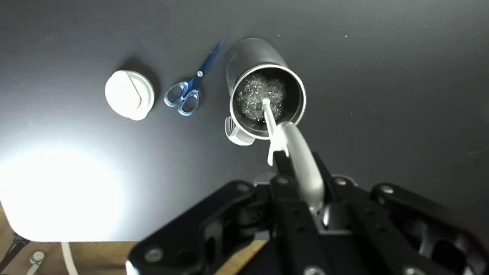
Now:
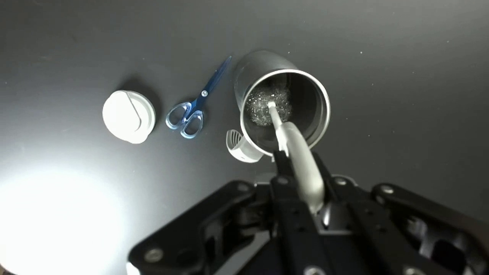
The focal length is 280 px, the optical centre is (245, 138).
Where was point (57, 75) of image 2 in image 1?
[61, 55]
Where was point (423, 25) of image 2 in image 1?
[403, 11]
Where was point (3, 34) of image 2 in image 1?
[7, 14]
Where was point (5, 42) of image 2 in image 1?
[10, 23]
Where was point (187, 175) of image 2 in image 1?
[184, 149]
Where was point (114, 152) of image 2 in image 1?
[116, 128]
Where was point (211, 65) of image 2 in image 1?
[206, 47]
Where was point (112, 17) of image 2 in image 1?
out of view
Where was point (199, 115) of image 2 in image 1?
[195, 94]
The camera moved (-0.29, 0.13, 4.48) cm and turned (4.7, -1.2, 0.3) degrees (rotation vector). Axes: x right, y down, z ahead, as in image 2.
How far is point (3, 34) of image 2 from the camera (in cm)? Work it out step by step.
Match in image 1: (7, 14)
Lens distortion: small
Without the rotation = (7, 14) rotated by (-4.7, 1.2, -0.3) degrees = (24, 44)
Parallax in x = 24 − 3 = 21 px
Pixels from centre = 24 − 245 = -221 px
Depth = (focal length × move right − pixels from centre × move ahead) / parallax = (280 × (-0.29) − (-221) × 4.48) / 21 = (-81.2 − (-990.08)) / 21 = 908.88 / 21 = 43.3 cm
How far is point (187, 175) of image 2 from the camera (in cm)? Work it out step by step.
Match in image 1: (184, 149)
Lens distortion: small
Without the rotation = (184, 149) rotated by (-4.7, 1.2, -0.3) degrees = (190, 172)
Parallax in x = 190 − 187 = 3 px, too small to triangulate
Depth ≈ 53.8 cm
